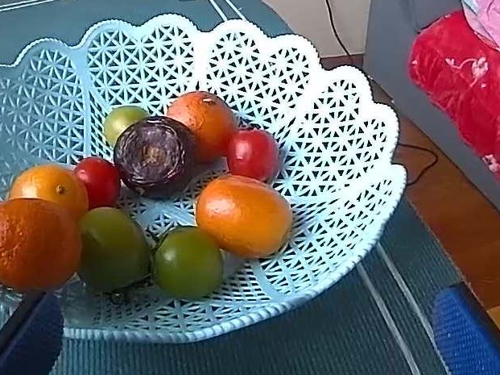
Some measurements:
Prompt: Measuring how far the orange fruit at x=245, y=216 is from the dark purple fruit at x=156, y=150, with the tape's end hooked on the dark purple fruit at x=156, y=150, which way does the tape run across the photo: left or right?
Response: right

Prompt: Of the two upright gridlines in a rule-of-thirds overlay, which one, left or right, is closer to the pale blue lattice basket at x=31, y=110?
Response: left

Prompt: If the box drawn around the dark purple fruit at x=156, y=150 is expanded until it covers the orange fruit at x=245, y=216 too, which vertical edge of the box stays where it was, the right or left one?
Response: left

